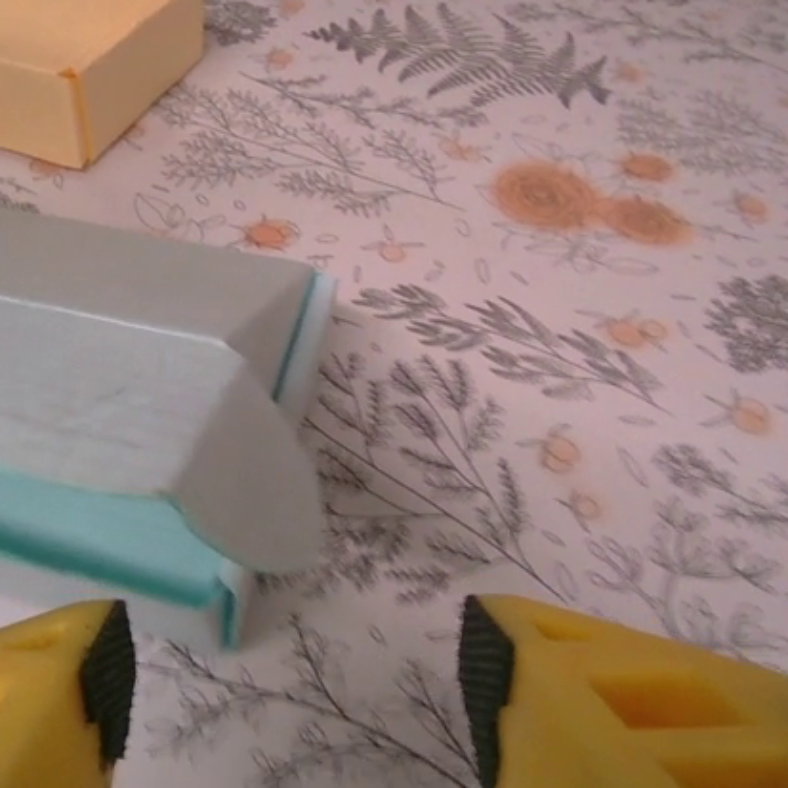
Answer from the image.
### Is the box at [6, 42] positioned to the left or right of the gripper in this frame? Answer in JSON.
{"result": "left"}

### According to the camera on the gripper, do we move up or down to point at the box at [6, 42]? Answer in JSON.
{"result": "up"}

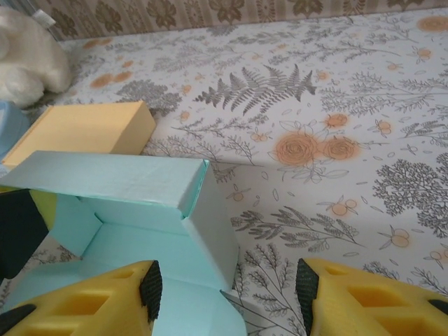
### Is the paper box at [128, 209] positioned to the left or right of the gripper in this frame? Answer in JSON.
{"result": "left"}

